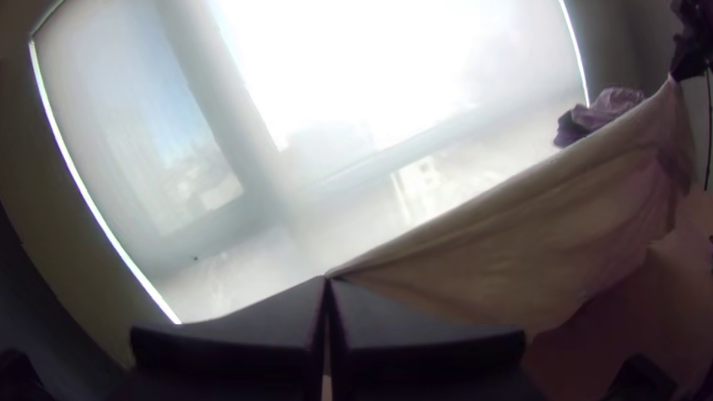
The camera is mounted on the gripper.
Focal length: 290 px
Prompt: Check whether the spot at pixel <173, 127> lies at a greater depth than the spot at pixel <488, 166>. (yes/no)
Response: No.

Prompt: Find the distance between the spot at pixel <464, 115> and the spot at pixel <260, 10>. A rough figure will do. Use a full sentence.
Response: The distance separating the spot at pixel <464, 115> and the spot at pixel <260, 10> is roughly 65 centimetres.

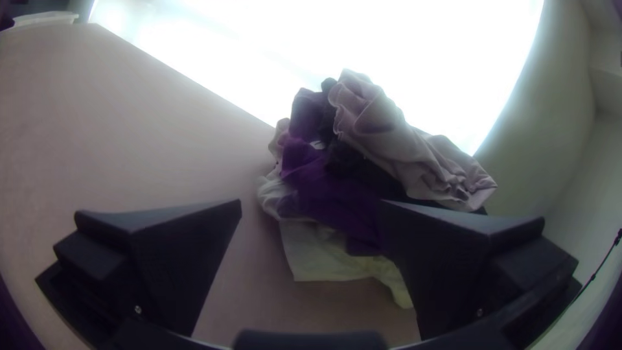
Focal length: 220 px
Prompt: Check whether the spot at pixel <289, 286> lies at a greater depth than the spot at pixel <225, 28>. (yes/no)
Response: No.

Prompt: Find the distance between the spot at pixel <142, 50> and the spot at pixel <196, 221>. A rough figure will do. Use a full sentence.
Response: The distance separating the spot at pixel <142, 50> and the spot at pixel <196, 221> is roughly 73 centimetres.

